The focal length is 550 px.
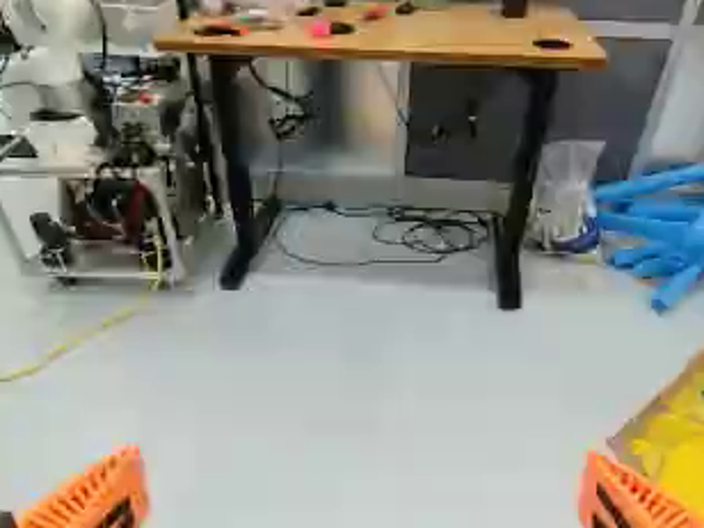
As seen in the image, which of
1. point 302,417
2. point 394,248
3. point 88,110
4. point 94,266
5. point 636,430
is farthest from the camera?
point 394,248

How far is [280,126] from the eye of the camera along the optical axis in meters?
2.050

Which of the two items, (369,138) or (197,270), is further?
(369,138)

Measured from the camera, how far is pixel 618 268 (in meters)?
1.831

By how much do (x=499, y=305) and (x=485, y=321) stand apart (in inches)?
3.58

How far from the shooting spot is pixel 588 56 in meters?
1.276

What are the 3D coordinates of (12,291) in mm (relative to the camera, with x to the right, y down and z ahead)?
(-1060, 91, 1723)

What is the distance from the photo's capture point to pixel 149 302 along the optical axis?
1.672 meters

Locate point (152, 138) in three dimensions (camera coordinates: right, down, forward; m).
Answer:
(-0.571, -0.348, 1.640)

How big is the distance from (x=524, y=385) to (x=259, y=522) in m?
0.745

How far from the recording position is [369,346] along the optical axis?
1506 millimetres

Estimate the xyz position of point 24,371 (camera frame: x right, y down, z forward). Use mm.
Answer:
(-865, 285, 1422)

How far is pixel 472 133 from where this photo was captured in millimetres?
1900

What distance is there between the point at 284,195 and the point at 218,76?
70.5cm

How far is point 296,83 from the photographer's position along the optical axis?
2008mm

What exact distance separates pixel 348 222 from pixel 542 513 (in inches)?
51.40

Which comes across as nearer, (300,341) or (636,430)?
(636,430)

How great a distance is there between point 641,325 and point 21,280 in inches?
75.68

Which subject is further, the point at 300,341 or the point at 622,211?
the point at 622,211

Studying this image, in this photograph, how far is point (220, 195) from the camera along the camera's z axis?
203.9cm

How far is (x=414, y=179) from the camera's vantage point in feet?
6.991

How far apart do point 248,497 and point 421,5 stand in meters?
1.469

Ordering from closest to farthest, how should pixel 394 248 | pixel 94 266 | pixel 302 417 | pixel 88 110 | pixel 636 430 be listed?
pixel 636 430, pixel 302 417, pixel 88 110, pixel 94 266, pixel 394 248
